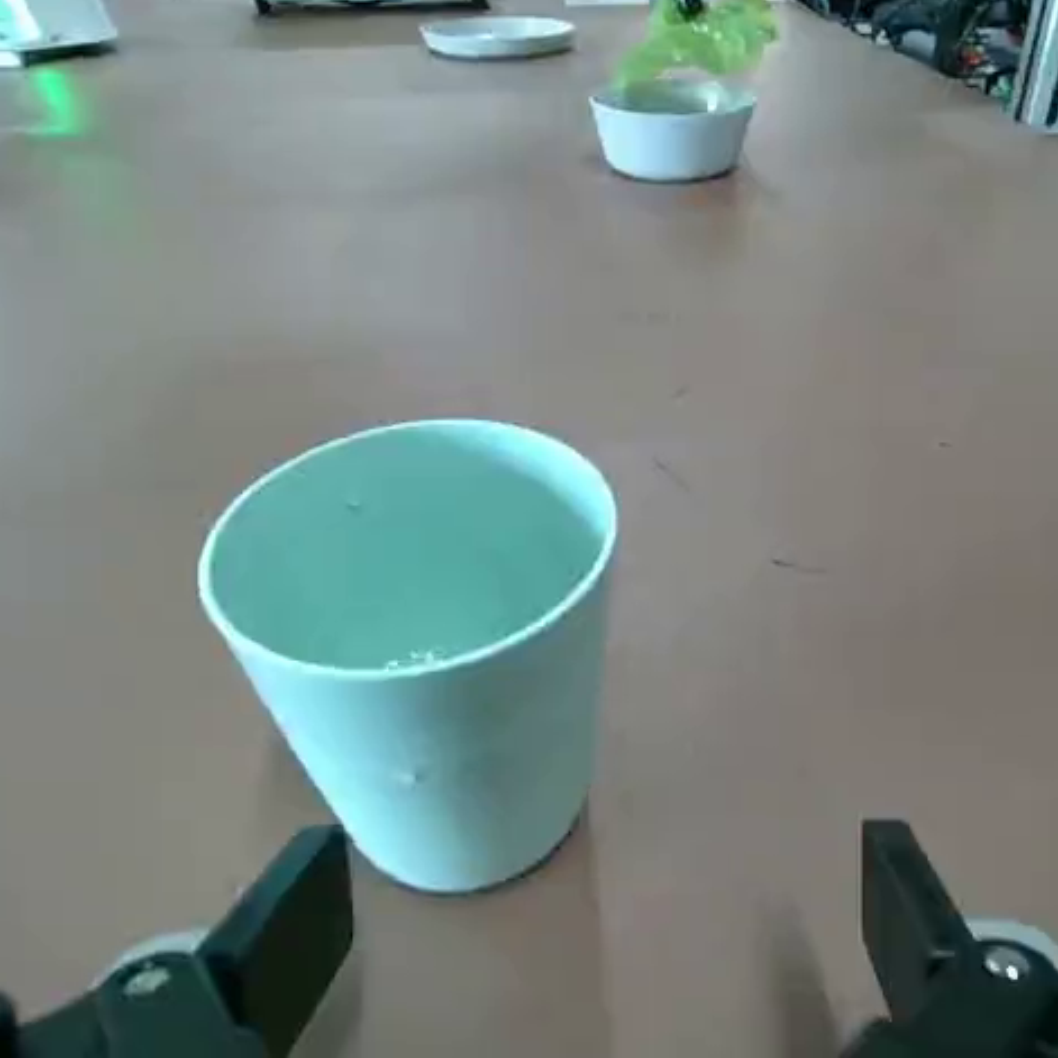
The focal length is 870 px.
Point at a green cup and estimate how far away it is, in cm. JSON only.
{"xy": [412, 677], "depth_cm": 13.5}
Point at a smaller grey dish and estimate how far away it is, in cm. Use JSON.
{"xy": [677, 138], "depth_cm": 58.8}
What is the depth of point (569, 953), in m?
0.181
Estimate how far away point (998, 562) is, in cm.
28.4
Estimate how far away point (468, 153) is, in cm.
67.5
